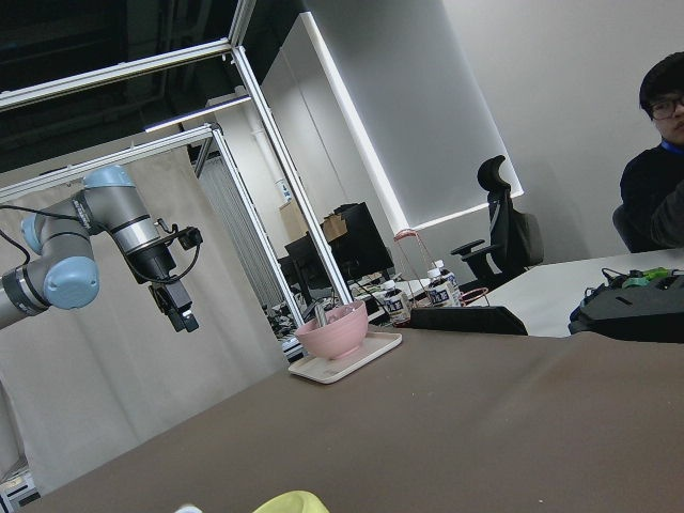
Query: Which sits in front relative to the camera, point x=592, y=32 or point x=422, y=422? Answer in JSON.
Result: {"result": "point x=422, y=422"}
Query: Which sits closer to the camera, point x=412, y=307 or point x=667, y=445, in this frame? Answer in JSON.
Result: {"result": "point x=667, y=445"}
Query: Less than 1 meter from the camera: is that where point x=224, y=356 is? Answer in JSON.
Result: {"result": false}
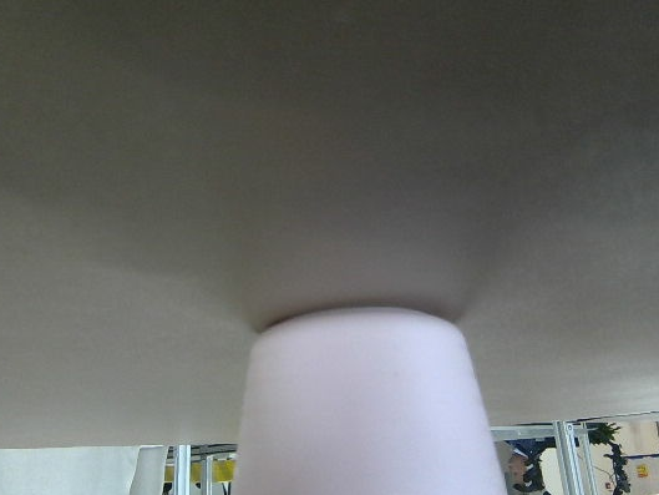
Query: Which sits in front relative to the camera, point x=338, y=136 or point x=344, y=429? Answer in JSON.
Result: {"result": "point x=338, y=136"}
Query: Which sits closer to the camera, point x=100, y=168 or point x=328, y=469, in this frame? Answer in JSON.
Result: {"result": "point x=100, y=168"}
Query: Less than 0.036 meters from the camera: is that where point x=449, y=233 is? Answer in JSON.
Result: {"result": false}
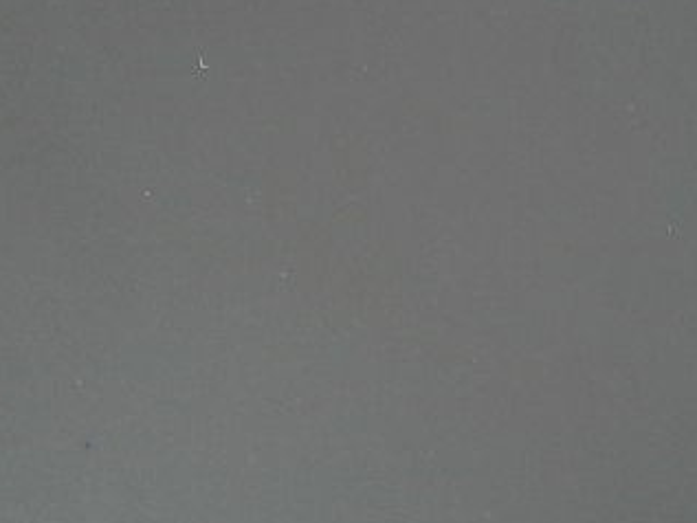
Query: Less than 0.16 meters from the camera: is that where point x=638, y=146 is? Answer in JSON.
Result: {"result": false}
